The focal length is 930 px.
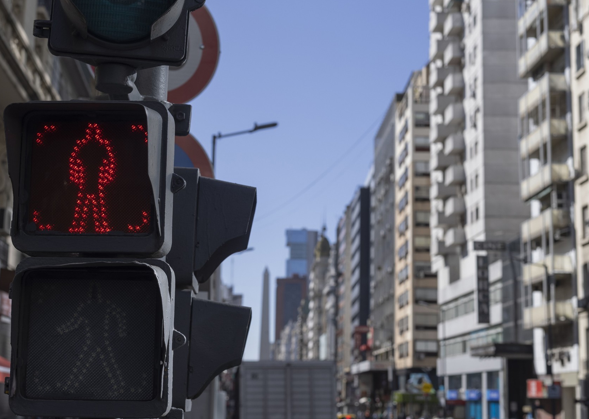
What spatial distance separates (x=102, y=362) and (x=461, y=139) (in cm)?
6733

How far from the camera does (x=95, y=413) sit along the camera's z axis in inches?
109

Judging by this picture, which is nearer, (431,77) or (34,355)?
(34,355)

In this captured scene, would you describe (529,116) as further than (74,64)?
Yes

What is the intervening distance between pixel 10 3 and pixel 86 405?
2257cm

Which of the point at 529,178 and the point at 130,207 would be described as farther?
the point at 529,178

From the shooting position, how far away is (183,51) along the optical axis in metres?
3.10

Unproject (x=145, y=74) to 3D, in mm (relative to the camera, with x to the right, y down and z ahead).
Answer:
(-552, -501, 3443)

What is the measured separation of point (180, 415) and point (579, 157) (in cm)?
4629

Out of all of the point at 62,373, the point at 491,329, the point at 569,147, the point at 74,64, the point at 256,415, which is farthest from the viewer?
the point at 491,329

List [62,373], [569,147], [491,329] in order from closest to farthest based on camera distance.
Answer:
[62,373] → [569,147] → [491,329]

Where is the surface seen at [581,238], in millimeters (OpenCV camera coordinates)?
(14367, 1452, 46277)

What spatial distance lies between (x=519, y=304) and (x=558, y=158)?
10739 millimetres

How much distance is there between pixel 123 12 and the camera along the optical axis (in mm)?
3077

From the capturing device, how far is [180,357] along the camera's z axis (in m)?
3.37

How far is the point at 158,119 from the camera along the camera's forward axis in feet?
9.59

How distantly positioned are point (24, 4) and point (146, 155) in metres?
24.7

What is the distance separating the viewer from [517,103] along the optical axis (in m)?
63.5

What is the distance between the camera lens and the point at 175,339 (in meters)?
3.09

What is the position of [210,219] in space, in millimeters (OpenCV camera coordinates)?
(-316, 39, 3501)

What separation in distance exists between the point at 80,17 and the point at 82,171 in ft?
1.67

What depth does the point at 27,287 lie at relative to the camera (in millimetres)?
2853

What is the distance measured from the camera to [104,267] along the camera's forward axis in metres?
2.80
